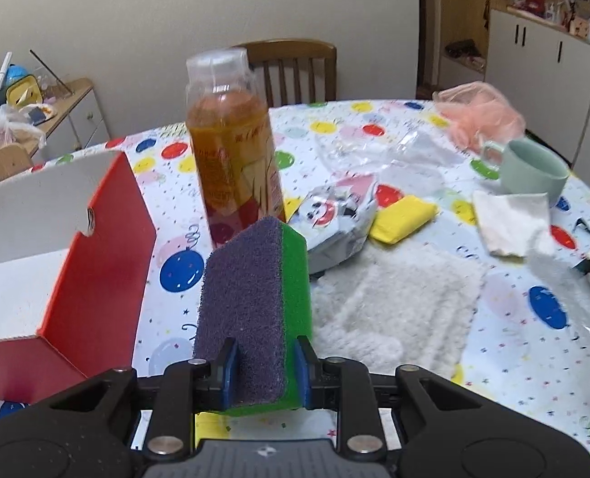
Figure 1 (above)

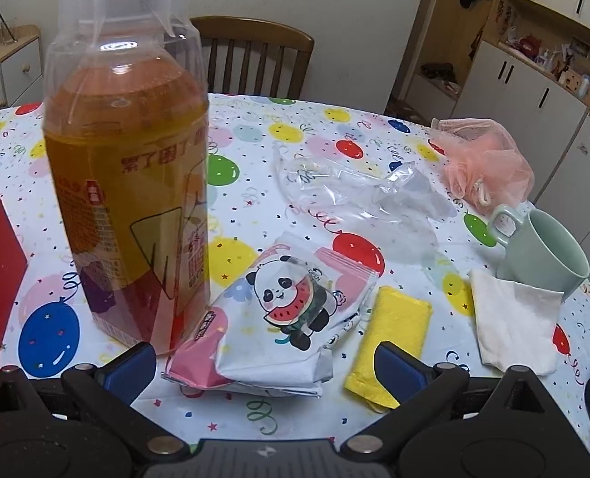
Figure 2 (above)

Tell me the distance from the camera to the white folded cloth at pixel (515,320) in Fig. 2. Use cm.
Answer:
23.6
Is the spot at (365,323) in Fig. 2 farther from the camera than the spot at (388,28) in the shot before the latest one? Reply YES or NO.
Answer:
NO
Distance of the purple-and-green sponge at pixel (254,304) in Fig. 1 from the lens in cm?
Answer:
15.2
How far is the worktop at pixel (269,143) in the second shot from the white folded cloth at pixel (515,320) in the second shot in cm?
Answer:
30.2
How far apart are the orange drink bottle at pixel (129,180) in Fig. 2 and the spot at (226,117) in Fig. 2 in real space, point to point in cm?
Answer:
32.4
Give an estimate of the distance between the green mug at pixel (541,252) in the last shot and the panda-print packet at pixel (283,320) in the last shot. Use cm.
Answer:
22.1
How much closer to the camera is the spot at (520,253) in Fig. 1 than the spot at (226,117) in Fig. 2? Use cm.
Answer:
10.9
